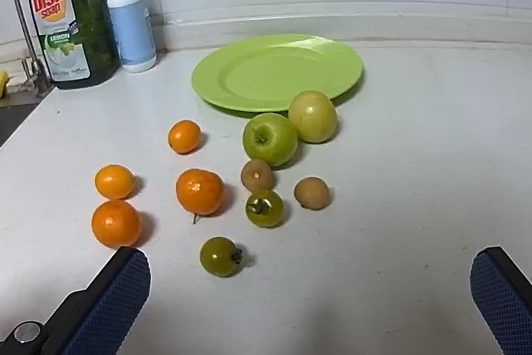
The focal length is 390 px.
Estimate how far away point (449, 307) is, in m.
0.238
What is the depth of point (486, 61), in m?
0.558
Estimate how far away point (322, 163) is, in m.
0.373
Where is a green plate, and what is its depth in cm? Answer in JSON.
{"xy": [276, 72], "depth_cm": 52.6}
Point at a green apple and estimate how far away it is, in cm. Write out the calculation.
Position in the image: (270, 138)
Edge pixels: (244, 128), (297, 150)
Size in the image = √((297 − 244)² + (150 − 128)²) = 57 px
True size ≈ 5.2 cm
Distance = focal length × true size / size in the image = 390 × 5.2 / 57 = 35.6 cm
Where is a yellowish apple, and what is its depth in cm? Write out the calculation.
Position in the image: (312, 117)
Edge pixels: (300, 93), (327, 141)
Size in the image = √((327 − 300)² + (141 − 93)²) = 55 px
True size ≈ 5.4 cm
Distance = focal length × true size / size in the image = 390 × 5.4 / 55 = 38.3 cm
